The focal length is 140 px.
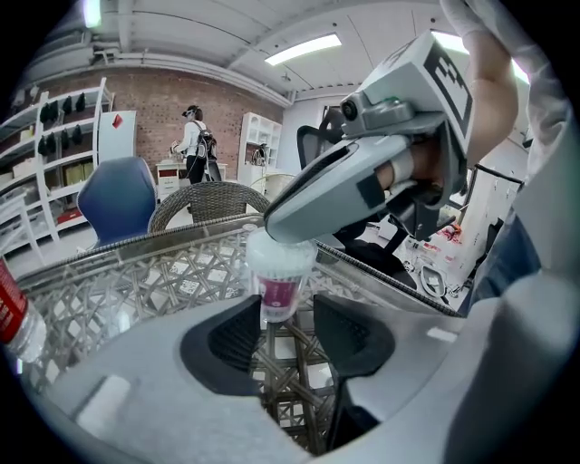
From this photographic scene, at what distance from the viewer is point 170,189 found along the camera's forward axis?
5.557 ft

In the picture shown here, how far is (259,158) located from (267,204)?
2.742 m

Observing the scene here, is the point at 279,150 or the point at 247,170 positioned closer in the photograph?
the point at 247,170

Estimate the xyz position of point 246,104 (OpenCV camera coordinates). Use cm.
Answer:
(-100.8, -290.1, 243.8)

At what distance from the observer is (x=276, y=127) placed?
3060 mm

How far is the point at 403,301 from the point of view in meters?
0.161

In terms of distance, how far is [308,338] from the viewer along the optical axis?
12.2 cm

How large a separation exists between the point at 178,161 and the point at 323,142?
2.866 m

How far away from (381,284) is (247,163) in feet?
11.306

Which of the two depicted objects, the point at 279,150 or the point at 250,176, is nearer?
the point at 250,176

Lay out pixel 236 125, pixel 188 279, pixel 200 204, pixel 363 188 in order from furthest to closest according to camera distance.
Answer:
pixel 236 125, pixel 200 204, pixel 188 279, pixel 363 188

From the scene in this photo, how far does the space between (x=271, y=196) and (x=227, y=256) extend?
143.24 inches

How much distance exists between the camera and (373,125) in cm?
9.6

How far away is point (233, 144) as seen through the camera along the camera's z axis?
273.3 cm

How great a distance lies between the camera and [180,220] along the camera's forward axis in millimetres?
1616

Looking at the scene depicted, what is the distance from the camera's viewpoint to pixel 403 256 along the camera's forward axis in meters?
1.473

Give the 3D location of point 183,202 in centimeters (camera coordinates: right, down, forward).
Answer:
(-50.2, -12.6, 54.7)

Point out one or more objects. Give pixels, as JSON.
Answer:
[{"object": "cotton swab container", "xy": [278, 292]}]
